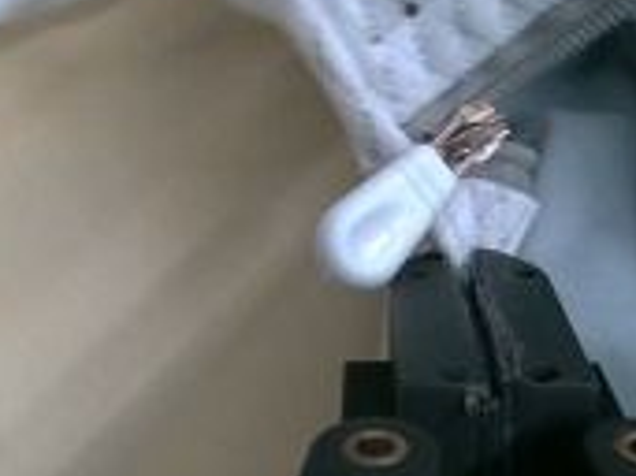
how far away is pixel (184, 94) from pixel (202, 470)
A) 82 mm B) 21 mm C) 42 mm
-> A
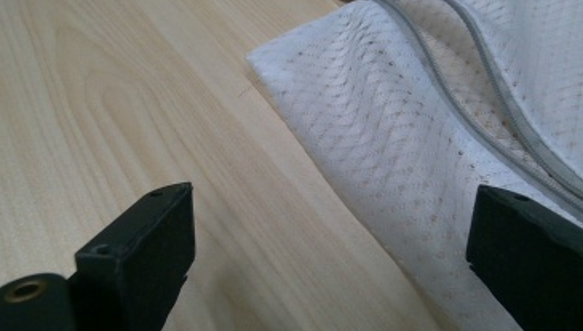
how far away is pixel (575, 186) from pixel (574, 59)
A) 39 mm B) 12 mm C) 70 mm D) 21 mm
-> C
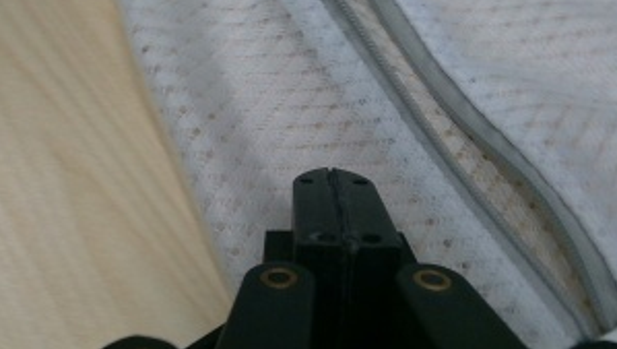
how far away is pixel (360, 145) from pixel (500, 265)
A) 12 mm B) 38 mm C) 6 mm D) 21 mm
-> B
